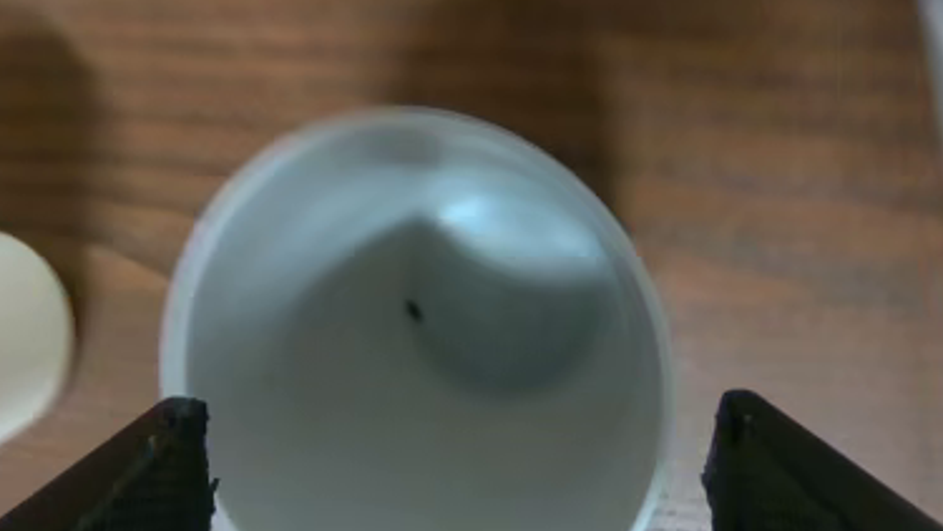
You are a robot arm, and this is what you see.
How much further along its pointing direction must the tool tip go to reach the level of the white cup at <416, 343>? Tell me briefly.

Still 8.4 centimeters.

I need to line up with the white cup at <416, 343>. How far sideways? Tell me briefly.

Something like 0.5 centimeters left.

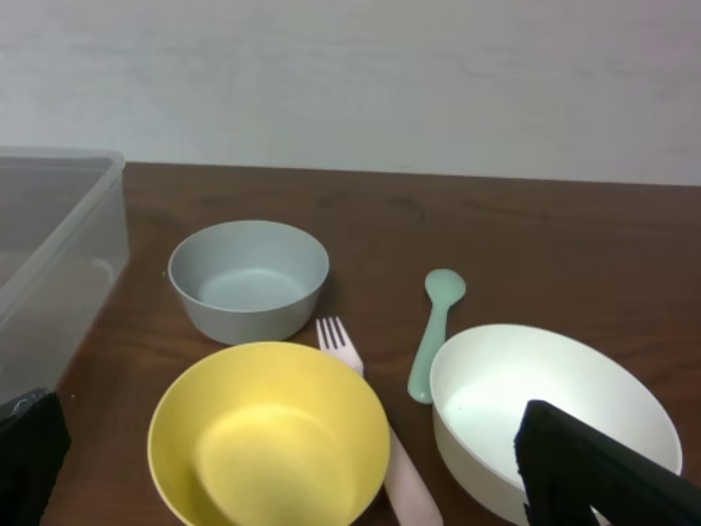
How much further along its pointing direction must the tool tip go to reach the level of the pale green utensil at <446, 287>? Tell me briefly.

Still 27.1 centimeters.

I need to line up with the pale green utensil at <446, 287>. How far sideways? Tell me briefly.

Something like 12.9 centimeters right.

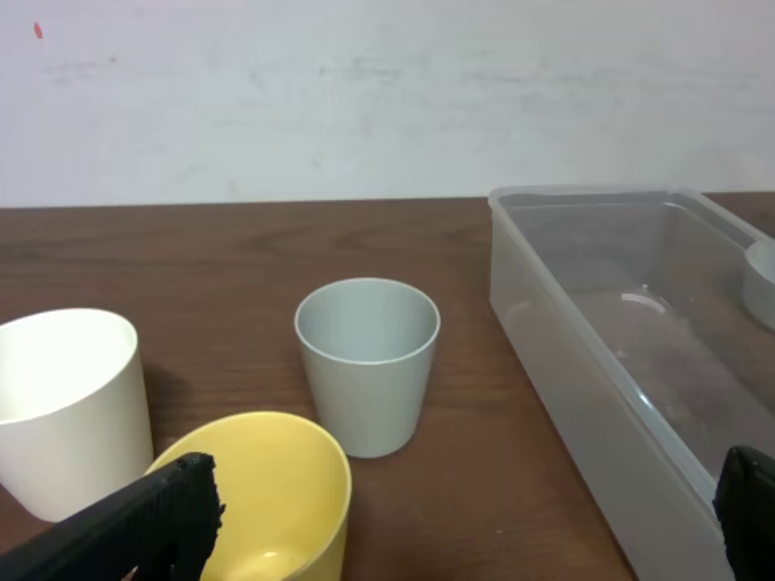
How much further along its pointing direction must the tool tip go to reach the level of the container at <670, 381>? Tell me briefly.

Still 24.4 centimeters.

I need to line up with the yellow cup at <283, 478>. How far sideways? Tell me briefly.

Something like 7.7 centimeters left.

